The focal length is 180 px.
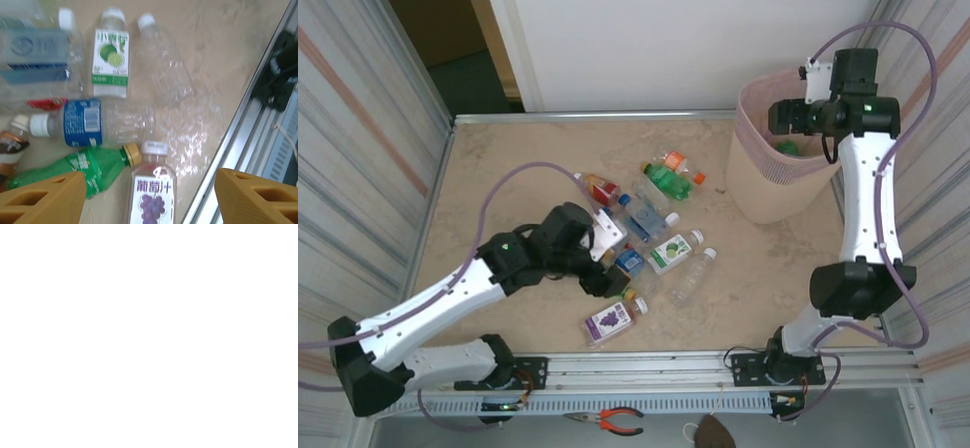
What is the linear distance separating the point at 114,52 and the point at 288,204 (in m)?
0.27

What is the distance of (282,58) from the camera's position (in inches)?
13.77

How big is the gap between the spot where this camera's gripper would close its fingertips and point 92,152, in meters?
0.16

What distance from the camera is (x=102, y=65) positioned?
27.2cm

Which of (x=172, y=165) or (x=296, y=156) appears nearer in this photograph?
(x=172, y=165)

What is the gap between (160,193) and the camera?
24.1cm

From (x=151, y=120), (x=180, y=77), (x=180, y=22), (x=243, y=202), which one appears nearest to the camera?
(x=243, y=202)

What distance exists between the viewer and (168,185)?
0.800 ft

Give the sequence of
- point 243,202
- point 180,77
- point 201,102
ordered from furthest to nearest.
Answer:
point 201,102 → point 180,77 → point 243,202

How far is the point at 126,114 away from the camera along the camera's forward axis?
9.50 inches

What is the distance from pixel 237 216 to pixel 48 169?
217 millimetres

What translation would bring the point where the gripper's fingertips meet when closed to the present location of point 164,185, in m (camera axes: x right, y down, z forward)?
(0.022, 0.066, 0.149)

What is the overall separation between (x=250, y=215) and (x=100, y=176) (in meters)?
0.19

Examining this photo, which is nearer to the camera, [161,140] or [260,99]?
[161,140]

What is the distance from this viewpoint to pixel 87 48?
11.10 inches

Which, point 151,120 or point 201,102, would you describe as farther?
point 201,102

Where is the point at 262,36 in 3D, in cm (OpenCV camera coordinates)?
(26.0, -16.7, 40.4)

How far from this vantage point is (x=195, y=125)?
0.32 meters

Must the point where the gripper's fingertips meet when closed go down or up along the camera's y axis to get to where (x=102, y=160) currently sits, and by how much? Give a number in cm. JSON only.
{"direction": "down", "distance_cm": 2.8}

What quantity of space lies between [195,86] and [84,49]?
202 mm

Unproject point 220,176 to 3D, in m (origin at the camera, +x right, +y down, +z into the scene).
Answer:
(0.035, 0.031, 0.086)

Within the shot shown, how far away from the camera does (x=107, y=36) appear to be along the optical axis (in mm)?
284

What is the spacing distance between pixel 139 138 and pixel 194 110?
126mm

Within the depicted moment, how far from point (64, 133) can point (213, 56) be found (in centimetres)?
30.6

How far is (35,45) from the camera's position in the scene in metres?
0.25

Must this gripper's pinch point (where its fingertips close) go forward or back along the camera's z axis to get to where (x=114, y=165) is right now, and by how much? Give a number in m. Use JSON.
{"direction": "forward", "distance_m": 0.141}

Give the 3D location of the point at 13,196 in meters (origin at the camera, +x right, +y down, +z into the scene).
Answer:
(-0.050, 0.032, 0.067)
